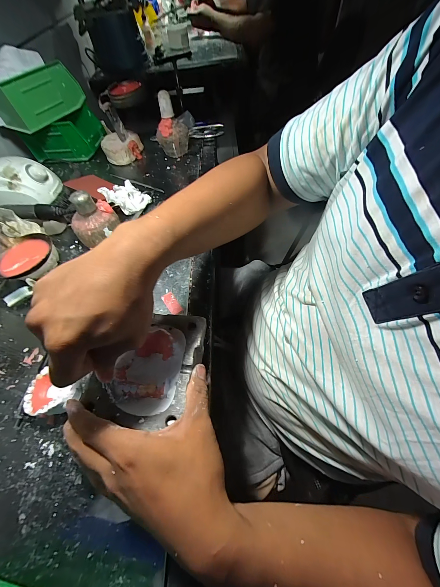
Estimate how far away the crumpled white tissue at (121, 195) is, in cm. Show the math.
Opposite edges: (103, 187), (139, 213)
Physical size: about 8.7 cm
Size in the image = sqrt((139 - 103)^2 + (213 - 187)^2) = 44 px
Focal length: about 230 px
Distance = focal length * physical size / size in the image = 230 * 8.7 / 44 = 45.5 cm
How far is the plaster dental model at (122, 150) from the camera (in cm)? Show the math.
Opposite edges: (101, 147), (143, 147)
Physical size: about 10.6 cm
Size in the image = 143 - 101 = 42 px
Distance = focal length * physical size / size in the image = 230 * 10.6 / 42 = 58.0 cm
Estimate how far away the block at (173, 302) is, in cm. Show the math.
Opposite edges: (165, 293), (179, 314)
Physical size: about 3.6 cm
Size in the image = sqrt((179 - 165)^2 + (314 - 293)^2) = 25 px
Distance = focal length * physical size / size in the image = 230 * 3.6 / 25 = 33.1 cm
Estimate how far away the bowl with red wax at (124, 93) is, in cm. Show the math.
Opposite edges: (108, 94), (145, 94)
Physical size: about 7.6 cm
Size in the image = 145 - 108 = 37 px
Distance = focal length * physical size / size in the image = 230 * 7.6 / 37 = 47.2 cm
